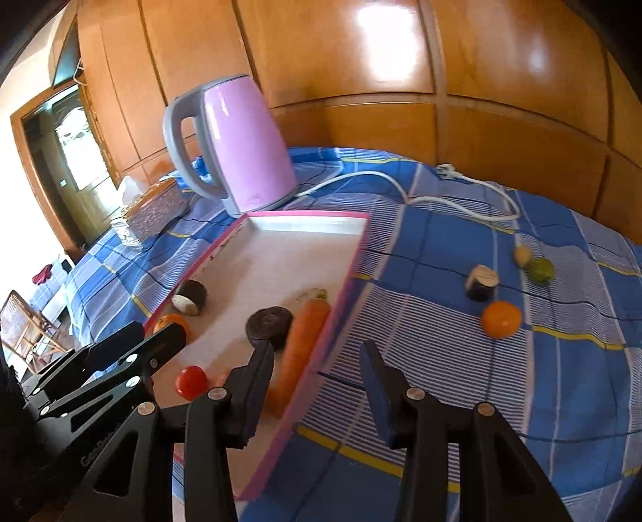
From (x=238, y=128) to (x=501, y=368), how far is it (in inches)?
16.75

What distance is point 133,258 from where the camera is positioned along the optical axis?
1.421 ft

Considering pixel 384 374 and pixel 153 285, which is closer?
pixel 384 374

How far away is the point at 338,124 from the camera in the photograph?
432 mm

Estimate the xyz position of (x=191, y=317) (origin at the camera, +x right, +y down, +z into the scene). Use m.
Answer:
(-0.140, 0.042, 0.251)

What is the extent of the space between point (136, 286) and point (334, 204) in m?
0.345

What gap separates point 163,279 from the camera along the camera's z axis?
333mm

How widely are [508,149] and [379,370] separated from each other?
0.470 meters

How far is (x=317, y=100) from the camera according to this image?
410 millimetres

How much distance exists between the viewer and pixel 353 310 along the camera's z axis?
220mm

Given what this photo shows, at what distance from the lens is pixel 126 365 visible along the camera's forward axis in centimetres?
8.9

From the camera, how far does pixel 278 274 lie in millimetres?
275

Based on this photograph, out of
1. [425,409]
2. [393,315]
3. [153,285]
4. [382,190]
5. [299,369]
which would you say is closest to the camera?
[425,409]

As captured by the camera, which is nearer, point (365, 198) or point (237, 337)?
point (237, 337)

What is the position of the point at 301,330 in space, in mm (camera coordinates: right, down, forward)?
(-11, 38, 180)

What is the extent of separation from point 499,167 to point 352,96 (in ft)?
1.026

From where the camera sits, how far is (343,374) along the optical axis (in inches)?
7.03
